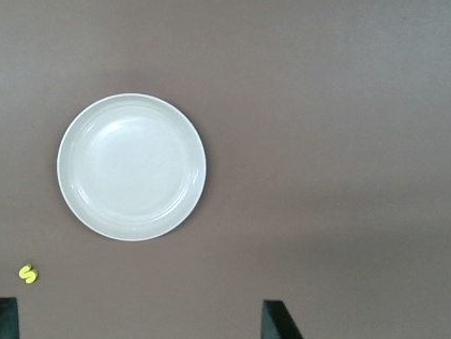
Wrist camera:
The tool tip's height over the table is 41.7 cm.
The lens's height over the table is 57.3 cm.
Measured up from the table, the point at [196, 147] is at 2.0 cm.
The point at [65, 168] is 2.0 cm above the table.
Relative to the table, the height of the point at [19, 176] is 0.0 cm.
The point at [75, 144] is 1.7 cm above the table.
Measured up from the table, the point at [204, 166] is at 2.4 cm.
